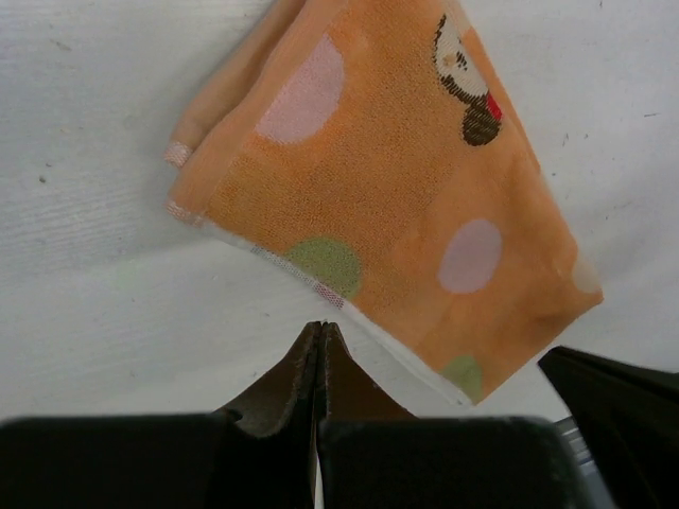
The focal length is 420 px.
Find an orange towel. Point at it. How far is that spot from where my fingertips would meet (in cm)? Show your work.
Where the fingertips would meet: pixel (323, 326), depth ≈ 14.8 cm
Orange towel: pixel (357, 145), depth ≈ 18.8 cm
Forward = object depth − fingertip depth = 18.8 − 14.8 = 4.0 cm
Right of the fingertips ≈ 1.3 cm
Down from the fingertips ≈ -7.5 cm
Distance = √(forward² + right² + down²) = √(4.0² + 1.3² + (-7.5)²) = 8.6 cm
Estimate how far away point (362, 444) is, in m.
0.032
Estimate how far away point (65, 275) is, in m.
0.176
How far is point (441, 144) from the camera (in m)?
0.202
